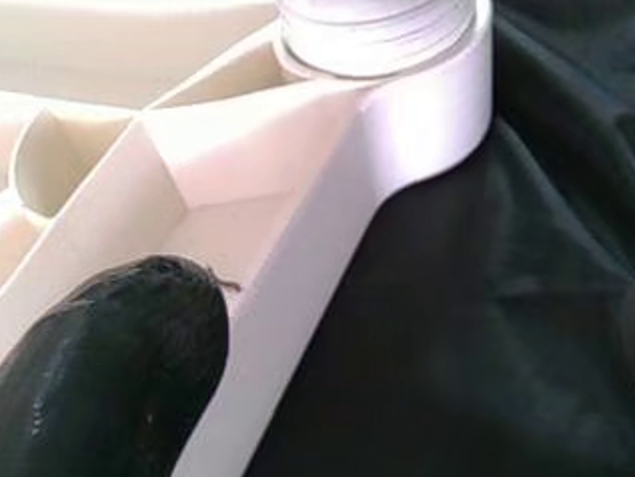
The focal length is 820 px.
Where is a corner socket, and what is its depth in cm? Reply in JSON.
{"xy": [385, 71], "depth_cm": 19.6}
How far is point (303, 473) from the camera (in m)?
0.172
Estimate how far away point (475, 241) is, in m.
0.203
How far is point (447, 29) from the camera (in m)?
0.197
